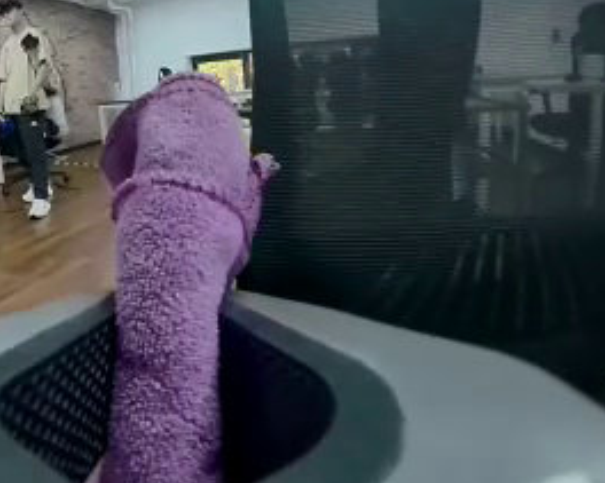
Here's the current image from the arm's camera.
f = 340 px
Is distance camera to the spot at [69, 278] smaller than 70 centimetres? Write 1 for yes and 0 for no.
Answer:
0
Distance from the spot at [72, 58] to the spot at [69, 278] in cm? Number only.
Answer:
423
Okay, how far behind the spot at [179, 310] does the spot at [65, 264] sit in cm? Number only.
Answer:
138
